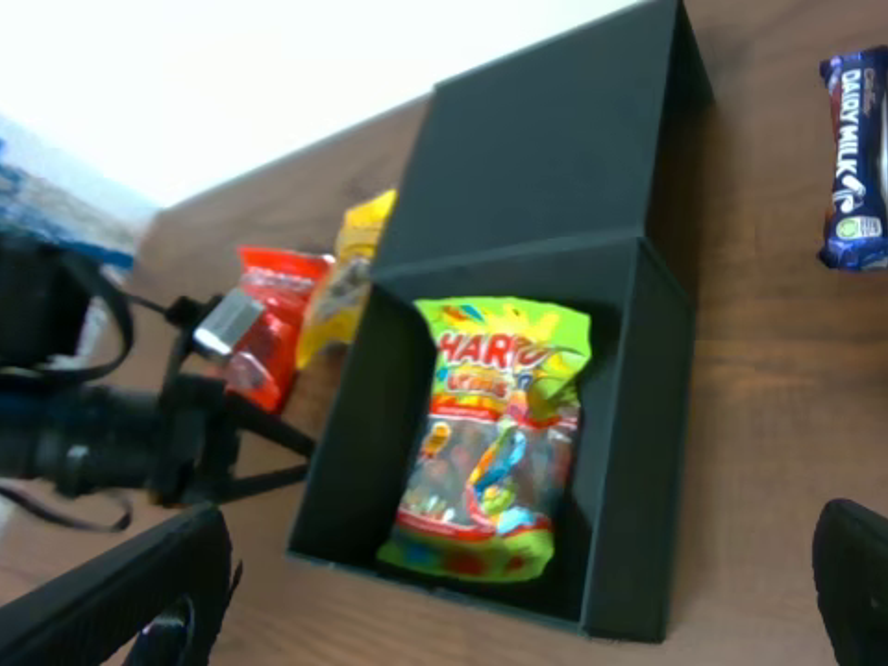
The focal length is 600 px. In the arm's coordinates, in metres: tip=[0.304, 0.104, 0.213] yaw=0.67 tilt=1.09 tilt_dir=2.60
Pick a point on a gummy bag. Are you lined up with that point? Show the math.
Gummy bag: at (487, 481)
Where the gripper would land, going straight down: (811, 642)
Offset right in the picture ≈ -0.138 m
Offset up in the picture ≈ 0.081 m
Picture right, in the arm's axes = (cos(yaw), sin(yaw)) = (cos(0.67), sin(0.67)) = (0.784, 0.621)
Picture up, in the arm's axes = (-sin(yaw), cos(yaw)) = (-0.621, 0.784)
Move = offset right × picture right + offset up × picture up = -0.138 × (0.784, 0.621) + 0.081 × (-0.621, 0.784) = (-0.158, -0.022) m
Goal = tip + move = (0.304, 0.104) + (-0.158, -0.022) = (0.146, 0.082) m
Length of the move = √((-0.158)² + (-0.022)²) = 0.160 m
Lined up (within 0.02 m)? 0.160 ≥ 0.02, so no
